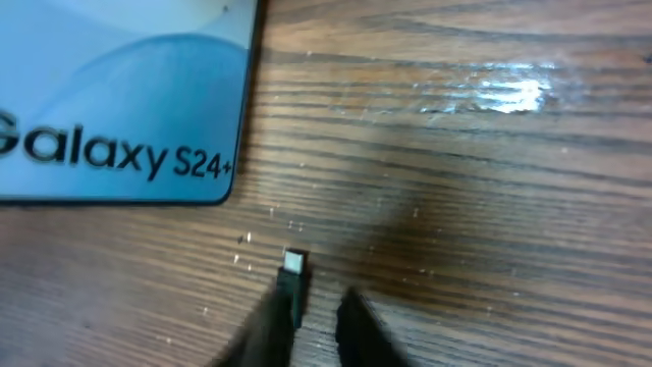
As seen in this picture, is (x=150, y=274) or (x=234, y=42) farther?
(x=150, y=274)

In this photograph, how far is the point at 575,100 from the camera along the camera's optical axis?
3.90 inches

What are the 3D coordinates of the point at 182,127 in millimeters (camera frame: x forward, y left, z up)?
(100, 43, 16)

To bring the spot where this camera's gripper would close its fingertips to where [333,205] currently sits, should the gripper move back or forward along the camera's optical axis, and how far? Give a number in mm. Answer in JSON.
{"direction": "forward", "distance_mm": 26}

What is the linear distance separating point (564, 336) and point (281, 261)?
9.5 cm

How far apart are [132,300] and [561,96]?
184 mm

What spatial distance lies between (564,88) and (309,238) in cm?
9.6

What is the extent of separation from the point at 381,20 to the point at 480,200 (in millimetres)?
70

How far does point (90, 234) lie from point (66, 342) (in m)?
0.06

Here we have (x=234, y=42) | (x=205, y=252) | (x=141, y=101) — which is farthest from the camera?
(x=205, y=252)

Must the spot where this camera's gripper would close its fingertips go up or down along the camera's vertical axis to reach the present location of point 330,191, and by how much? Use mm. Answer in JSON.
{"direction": "up", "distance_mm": 31}

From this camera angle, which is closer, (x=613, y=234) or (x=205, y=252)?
(x=613, y=234)

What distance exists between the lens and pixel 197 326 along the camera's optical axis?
138 mm

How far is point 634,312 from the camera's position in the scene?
95mm

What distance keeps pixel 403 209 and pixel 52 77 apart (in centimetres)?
10.4

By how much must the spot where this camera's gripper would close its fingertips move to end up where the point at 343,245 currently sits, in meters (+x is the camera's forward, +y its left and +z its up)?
(0.025, -0.008, 0.012)

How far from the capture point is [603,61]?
0.319 ft

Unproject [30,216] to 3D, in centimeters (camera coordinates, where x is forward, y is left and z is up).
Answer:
(16.7, 15.0, -1.8)

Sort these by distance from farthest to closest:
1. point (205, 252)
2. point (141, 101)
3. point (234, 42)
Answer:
point (205, 252), point (234, 42), point (141, 101)

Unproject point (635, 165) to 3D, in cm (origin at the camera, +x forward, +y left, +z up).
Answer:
(9.5, -9.1, 0.5)

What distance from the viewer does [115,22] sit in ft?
0.27

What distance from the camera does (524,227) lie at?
0.10 meters

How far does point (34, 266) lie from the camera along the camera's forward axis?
0.17m

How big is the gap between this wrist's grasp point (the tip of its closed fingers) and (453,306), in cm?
4.6

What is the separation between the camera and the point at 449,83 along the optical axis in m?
0.11

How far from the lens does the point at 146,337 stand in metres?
0.15

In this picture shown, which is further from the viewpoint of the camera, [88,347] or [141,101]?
[88,347]
